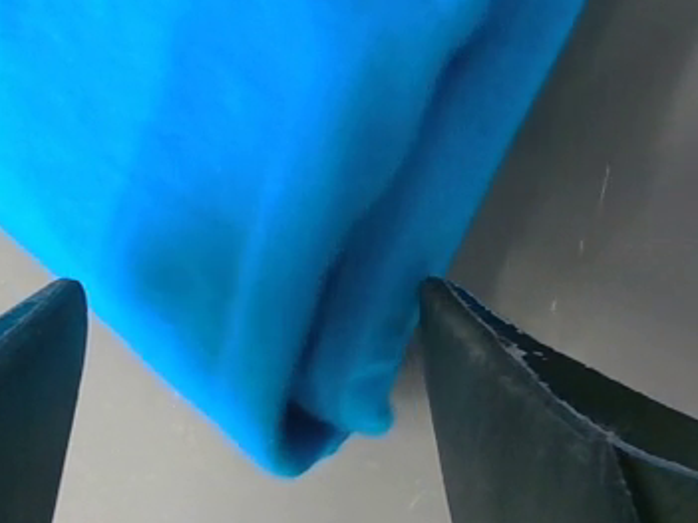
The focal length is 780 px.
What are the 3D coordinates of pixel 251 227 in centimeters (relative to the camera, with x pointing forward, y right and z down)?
(15.6, -2.0, -0.7)

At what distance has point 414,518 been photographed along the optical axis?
20.5 centimetres

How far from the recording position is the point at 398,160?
0.468 ft

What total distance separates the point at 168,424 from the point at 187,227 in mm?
104

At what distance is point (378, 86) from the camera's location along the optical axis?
0.442 feet

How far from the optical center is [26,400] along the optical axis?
109mm

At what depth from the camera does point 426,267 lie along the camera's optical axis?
15.2 centimetres

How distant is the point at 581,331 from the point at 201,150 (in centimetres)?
8.6

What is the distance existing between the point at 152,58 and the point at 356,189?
56mm

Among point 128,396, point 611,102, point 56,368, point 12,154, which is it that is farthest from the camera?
point 128,396

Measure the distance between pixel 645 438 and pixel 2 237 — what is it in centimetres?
23.6

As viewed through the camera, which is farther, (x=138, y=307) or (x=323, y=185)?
(x=138, y=307)

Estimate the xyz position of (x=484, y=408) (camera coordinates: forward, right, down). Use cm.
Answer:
(11.3, 1.8, 2.0)

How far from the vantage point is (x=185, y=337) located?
0.563ft

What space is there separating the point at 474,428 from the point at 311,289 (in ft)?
0.16

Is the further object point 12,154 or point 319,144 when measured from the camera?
point 12,154

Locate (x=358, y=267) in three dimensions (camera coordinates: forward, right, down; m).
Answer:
(0.153, 0.002, 0.001)

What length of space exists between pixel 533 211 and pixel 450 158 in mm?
28

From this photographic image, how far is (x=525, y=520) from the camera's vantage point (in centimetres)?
9.7

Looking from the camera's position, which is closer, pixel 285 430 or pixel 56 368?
pixel 56 368

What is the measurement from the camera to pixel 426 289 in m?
0.15

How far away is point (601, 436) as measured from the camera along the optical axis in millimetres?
84

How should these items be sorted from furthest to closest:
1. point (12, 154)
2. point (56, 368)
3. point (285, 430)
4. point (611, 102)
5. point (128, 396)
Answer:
1. point (128, 396)
2. point (12, 154)
3. point (285, 430)
4. point (611, 102)
5. point (56, 368)
